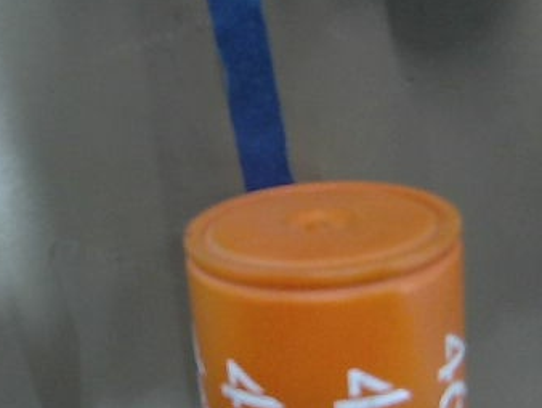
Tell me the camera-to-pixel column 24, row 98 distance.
13 cm.

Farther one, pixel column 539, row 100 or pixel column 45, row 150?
Pixel column 539, row 100.

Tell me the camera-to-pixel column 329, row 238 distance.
12 cm.

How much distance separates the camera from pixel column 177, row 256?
15 cm.

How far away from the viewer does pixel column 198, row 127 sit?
14 cm.

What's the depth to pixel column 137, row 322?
15 cm.

